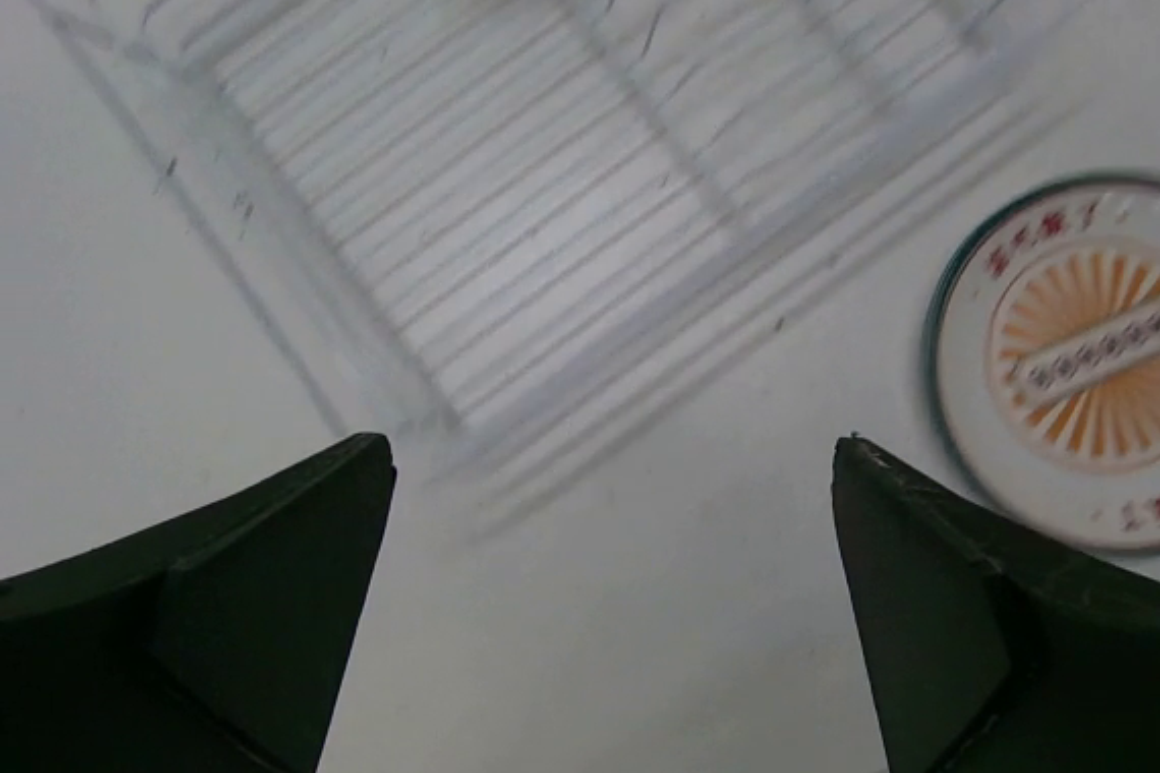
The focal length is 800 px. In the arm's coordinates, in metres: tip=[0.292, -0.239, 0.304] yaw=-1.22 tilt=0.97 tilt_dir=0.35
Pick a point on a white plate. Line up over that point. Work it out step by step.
White plate: pixel (1114, 326)
Where the gripper would land: (630, 438)
Offset right in the picture ≈ 0.262 m
Offset up in the picture ≈ 0.061 m
Picture right, in the arm's axes = (cos(yaw), sin(yaw)) = (cos(-1.22), sin(-1.22)) = (0.344, -0.939)
Picture up, in the arm's axes = (-sin(yaw), cos(yaw)) = (0.939, 0.344)
Move = offset right × picture right + offset up × picture up = 0.262 × (0.344, -0.939) + 0.061 × (0.939, 0.344) = (0.147, -0.225) m
Goal = tip + move = (0.292, -0.239) + (0.147, -0.225) = (0.439, -0.464) m
Distance to move = √(0.147² + (-0.225)²) = 0.269 m
Lined up before moving (within 0.02 m)? 0.269 ≥ 0.02, so no
